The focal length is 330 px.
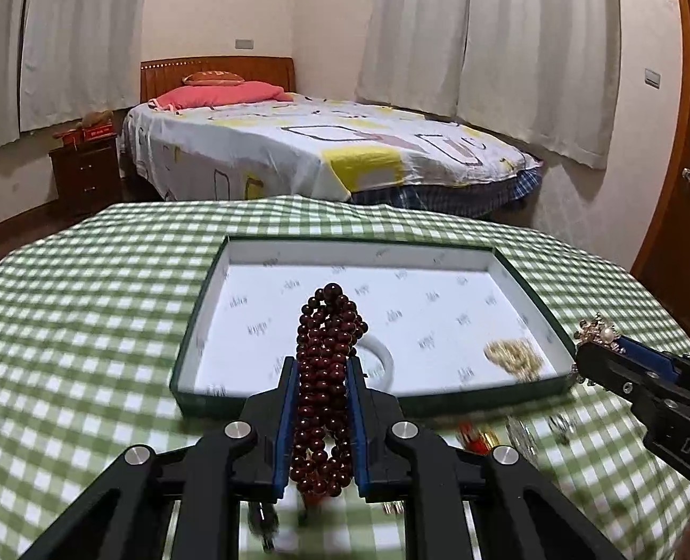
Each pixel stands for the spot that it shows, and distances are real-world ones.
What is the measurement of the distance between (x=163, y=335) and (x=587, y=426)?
38.7 centimetres

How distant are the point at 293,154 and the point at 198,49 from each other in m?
2.230

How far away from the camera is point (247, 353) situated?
0.825 feet

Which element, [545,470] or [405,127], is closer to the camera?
[545,470]

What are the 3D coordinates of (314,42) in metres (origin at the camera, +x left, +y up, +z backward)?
(0.221, 2.010, -2.240)

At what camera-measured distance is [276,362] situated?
248 millimetres

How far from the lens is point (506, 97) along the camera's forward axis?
137.9 centimetres

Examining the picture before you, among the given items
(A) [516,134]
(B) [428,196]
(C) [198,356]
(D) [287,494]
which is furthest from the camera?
(A) [516,134]

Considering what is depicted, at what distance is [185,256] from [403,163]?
527 millimetres

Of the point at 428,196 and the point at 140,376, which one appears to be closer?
the point at 140,376

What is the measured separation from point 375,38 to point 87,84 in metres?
1.960

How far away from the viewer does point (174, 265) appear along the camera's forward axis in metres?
0.347

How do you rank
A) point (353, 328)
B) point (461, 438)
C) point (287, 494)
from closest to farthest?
1. point (353, 328)
2. point (287, 494)
3. point (461, 438)

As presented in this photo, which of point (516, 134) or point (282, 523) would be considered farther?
point (516, 134)

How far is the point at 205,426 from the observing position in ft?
0.630

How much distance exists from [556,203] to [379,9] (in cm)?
163.5

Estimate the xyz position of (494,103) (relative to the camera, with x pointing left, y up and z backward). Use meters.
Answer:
(-0.817, 0.945, -1.453)

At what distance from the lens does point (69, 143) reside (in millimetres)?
1300

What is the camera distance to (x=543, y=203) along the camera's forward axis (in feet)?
5.011

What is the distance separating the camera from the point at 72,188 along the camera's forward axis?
143.5cm

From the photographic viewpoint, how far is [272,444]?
0.230 feet

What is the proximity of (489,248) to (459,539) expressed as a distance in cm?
39.5

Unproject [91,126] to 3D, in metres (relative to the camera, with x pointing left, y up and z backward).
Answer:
(1.552, 0.979, -1.415)
